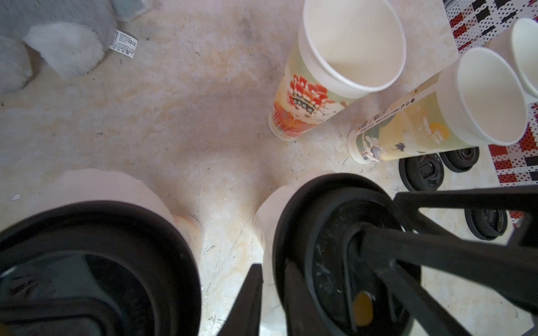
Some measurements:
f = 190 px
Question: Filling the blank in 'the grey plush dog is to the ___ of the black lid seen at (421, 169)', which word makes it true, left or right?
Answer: left

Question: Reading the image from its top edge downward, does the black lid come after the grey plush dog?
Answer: yes

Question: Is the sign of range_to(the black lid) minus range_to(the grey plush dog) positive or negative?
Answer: positive

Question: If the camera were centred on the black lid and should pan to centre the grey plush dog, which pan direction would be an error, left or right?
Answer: right

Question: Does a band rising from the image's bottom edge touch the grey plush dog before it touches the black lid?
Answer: no

